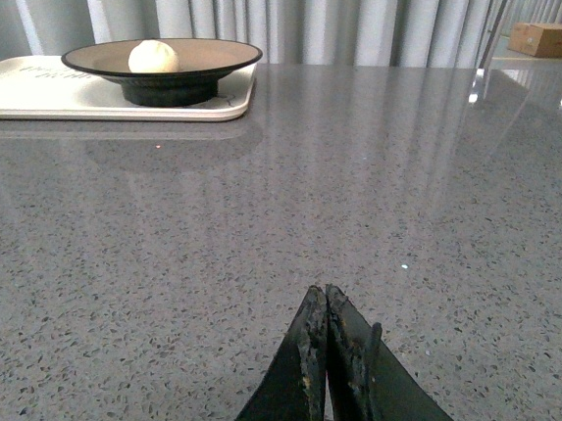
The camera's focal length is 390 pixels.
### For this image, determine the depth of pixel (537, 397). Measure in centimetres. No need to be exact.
The camera is 14 cm from pixel (537, 397).

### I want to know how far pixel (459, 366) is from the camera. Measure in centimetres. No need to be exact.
Roughly 15 cm from the viewpoint.

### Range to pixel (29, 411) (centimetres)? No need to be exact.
14 cm or so.

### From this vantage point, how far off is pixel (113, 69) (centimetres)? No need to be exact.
Its depth is about 44 cm.

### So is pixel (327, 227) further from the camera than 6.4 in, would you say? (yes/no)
yes

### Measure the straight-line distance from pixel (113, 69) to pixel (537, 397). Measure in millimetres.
approx 468 mm

